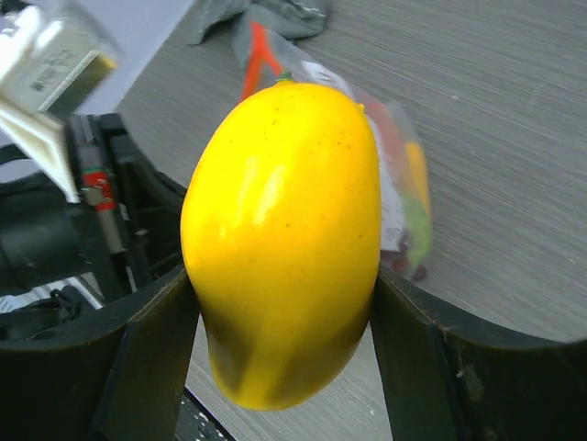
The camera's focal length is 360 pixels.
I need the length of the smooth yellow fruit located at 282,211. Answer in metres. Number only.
0.113
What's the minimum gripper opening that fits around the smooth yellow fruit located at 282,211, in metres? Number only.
0.064
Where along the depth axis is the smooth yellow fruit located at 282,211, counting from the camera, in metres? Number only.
0.099
